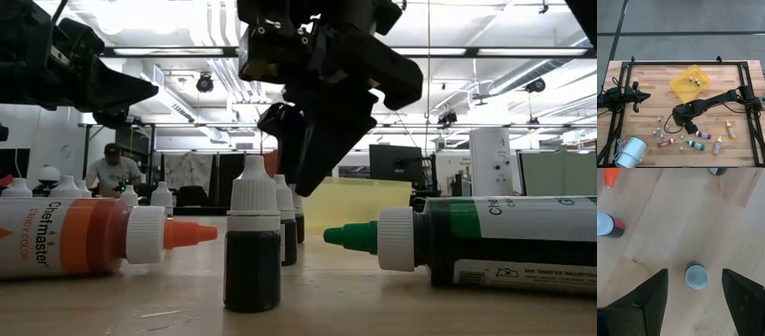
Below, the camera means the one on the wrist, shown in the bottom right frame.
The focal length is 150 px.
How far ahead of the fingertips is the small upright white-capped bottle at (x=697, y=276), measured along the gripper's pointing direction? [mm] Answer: 8 mm.
